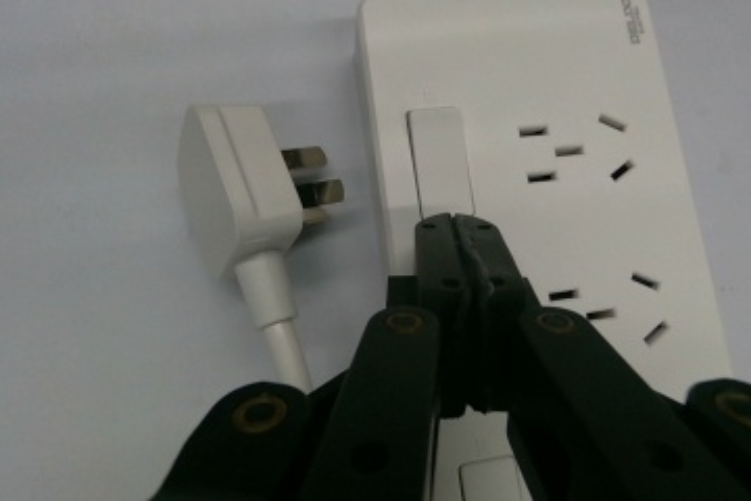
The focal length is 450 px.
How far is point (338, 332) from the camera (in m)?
0.131
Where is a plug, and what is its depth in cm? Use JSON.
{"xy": [251, 209], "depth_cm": 9.7}
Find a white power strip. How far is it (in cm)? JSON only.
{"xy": [524, 138], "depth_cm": 12.1}
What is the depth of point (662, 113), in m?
0.128
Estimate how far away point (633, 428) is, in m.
0.054
